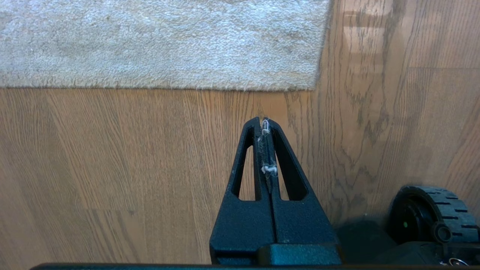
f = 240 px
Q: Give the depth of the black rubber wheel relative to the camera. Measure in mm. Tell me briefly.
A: In this image, the depth of the black rubber wheel is roughly 427 mm.
